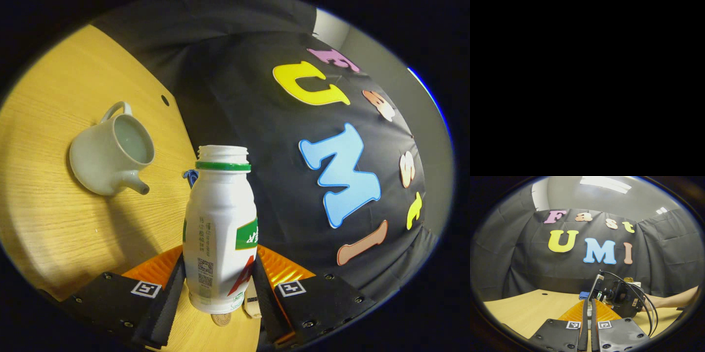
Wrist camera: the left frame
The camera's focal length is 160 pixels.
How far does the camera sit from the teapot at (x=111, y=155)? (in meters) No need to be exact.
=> Approximately 0.10 m.
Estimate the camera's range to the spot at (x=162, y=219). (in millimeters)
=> Approximately 233 mm.
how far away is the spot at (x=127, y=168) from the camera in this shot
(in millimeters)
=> Approximately 111 mm.
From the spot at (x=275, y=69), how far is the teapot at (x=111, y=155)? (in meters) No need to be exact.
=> Approximately 0.71 m.
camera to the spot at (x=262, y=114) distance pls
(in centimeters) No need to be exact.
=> Approximately 52 cm.
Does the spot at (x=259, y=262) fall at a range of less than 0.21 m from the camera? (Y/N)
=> Y.
